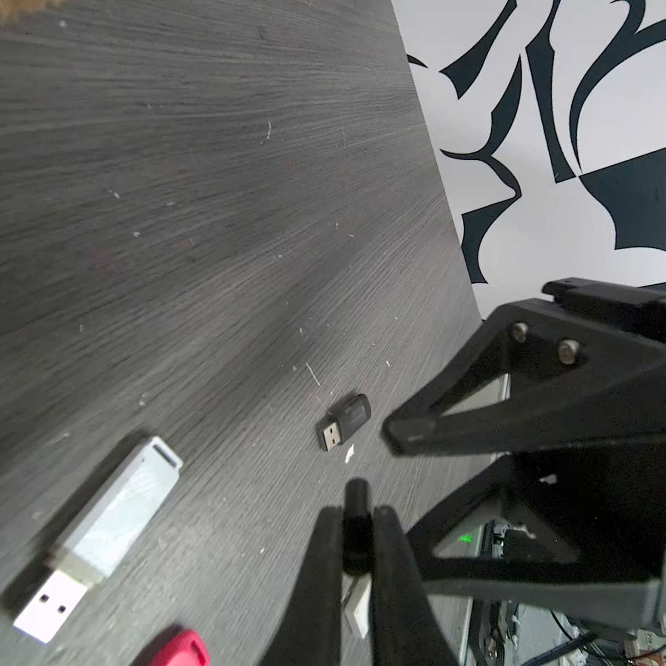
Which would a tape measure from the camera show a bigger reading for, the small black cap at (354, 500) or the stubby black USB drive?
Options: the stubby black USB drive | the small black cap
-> the stubby black USB drive
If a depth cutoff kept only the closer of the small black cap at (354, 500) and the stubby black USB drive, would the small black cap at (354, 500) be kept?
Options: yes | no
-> yes
